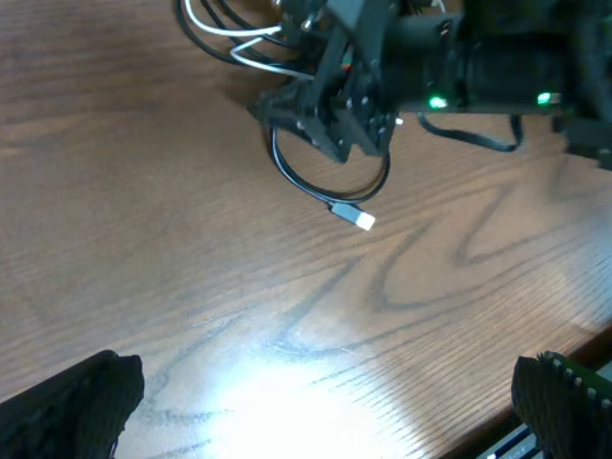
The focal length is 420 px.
Query: Tell me how far into the scene the spot at x=171, y=161 sits, measured from the camera. (Unit: mm) Tell me briefly.
Result: 345 mm from the camera.
Query: What's the distance from my viewpoint to the spot at x=125, y=417, in mm? Tell me briefly.
Result: 100 mm.
Query: How far away from the viewer does the spot at x=277, y=422 sit, in mm? Tell me briefly.
Result: Close to 343 mm.
Query: What is the distance between the camera and the spot at x=35, y=29, in mm? Tell me briefly.
Result: About 331 mm from the camera.
